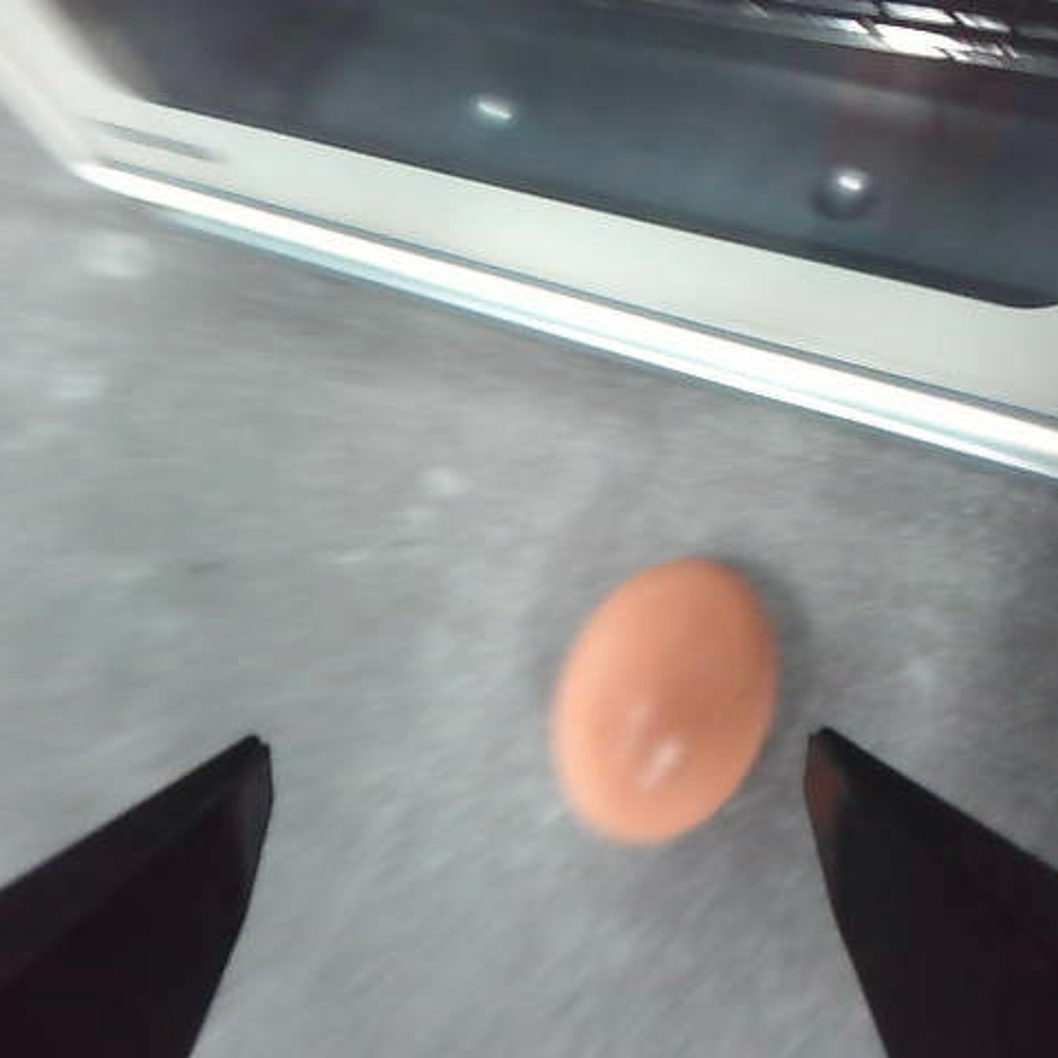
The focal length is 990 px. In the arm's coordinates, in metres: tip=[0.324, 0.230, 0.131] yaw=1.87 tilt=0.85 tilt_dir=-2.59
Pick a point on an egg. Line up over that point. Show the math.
Egg: pixel (668, 697)
Going straight down, the gripper lands at: (669, 863)
Offset right in the picture ≈ 0.007 m
Offset up in the picture ≈ 0.026 m
Picture right, in the arm's axes = (cos(yaw), sin(yaw)) = (cos(1.87), sin(1.87)) = (-0.295, 0.956)
Picture up, in the arm's axes = (-sin(yaw), cos(yaw)) = (-0.956, -0.295)
Move = offset right × picture right + offset up × picture up = 0.007 × (-0.295, 0.956) + 0.026 × (-0.956, -0.295) = (-0.027, -0.001) m
Target = tip + move = (0.324, 0.230) + (-0.027, -0.001) = (0.297, 0.229) m
Distance to move = √((-0.027)² + (-0.001)²) = 0.027 m
Lined up before the move (within 0.02 m)? 0.027 ≥ 0.02, so no
